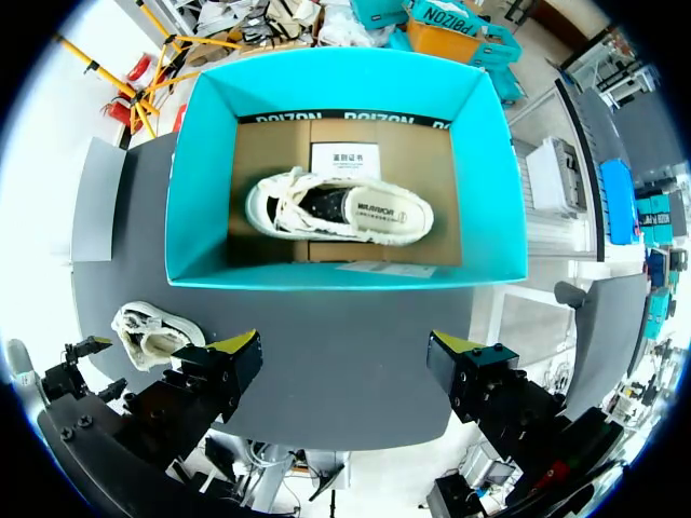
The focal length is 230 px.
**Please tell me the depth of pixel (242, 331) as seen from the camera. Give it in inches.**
Approx. 14in

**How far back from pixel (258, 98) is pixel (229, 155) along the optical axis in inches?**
Approx. 2in

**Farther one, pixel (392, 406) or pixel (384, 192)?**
Pixel (392, 406)

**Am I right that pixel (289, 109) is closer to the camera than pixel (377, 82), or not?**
No

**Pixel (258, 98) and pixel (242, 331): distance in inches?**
Approx. 15in

